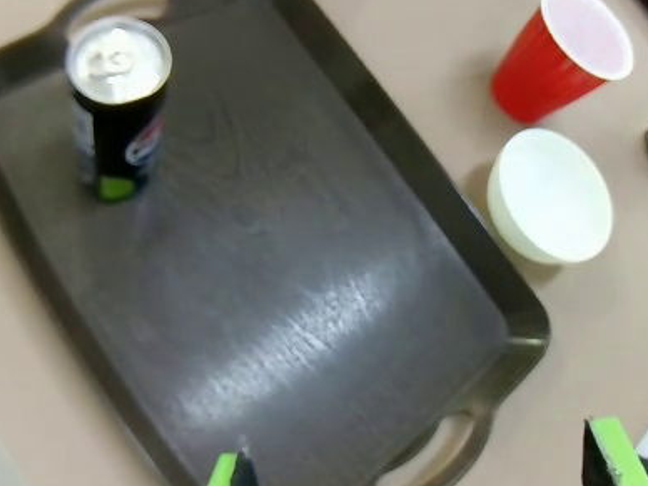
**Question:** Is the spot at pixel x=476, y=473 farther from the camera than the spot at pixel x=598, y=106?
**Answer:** No.

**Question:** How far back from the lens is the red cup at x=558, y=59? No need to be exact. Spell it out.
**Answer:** Forty-four centimetres.

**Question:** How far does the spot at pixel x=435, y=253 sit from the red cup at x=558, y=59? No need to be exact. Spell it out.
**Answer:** Nineteen centimetres.

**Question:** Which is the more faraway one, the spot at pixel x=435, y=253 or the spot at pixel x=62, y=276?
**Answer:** The spot at pixel x=435, y=253.

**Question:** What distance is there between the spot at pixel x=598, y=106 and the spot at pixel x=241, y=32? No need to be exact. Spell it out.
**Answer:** Thirty-nine centimetres.

